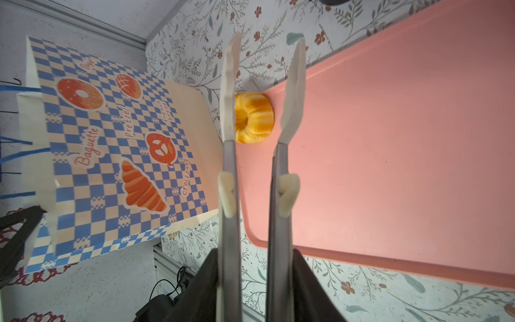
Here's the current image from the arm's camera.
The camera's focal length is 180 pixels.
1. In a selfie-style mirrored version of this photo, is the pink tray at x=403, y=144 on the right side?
no
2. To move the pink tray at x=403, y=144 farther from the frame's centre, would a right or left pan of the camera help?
left
